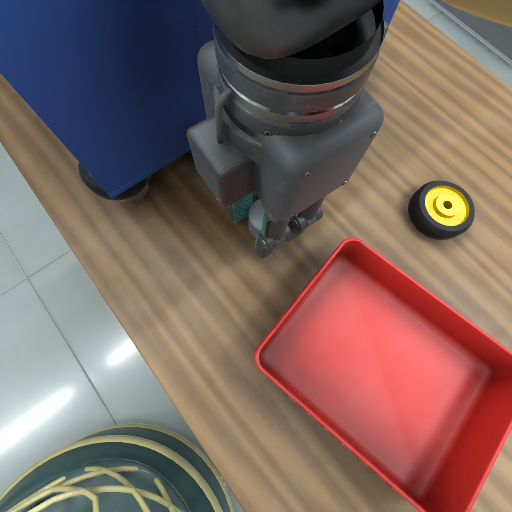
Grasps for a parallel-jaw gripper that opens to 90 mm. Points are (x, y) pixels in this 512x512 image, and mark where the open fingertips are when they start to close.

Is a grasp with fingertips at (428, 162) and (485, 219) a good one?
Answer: No

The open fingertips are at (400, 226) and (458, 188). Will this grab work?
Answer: Yes

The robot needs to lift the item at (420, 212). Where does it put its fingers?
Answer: [[408, 183], [465, 245]]

